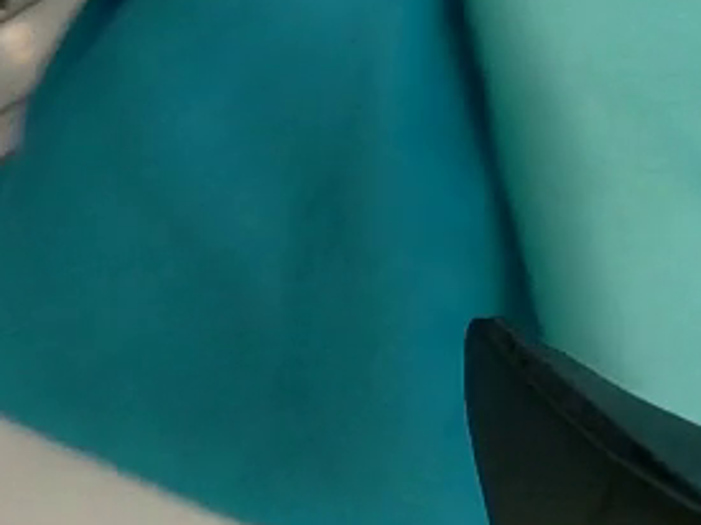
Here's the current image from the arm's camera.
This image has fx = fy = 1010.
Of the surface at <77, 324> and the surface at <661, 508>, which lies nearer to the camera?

The surface at <661, 508>.

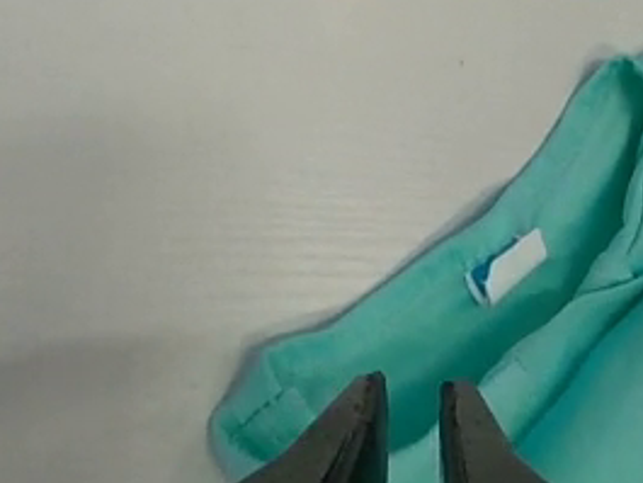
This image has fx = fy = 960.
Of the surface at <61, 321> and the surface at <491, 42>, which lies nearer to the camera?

The surface at <61, 321>.

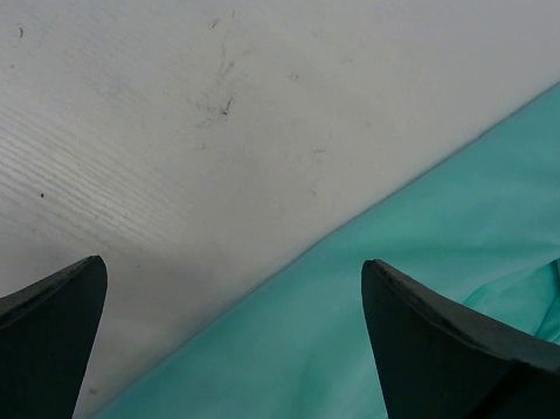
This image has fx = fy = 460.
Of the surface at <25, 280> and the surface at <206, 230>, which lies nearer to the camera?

The surface at <25, 280>.

